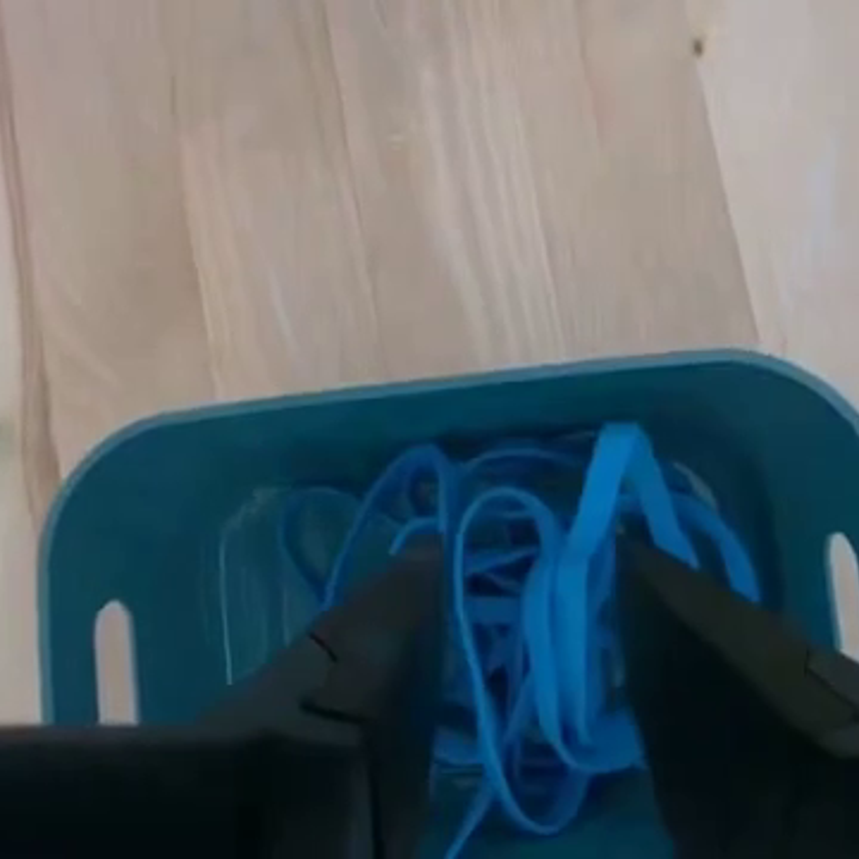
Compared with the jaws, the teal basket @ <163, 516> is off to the left.
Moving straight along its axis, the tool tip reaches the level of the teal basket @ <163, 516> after 5.6 cm.
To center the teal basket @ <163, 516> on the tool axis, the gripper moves 7.6 cm left and 2.1 cm down.
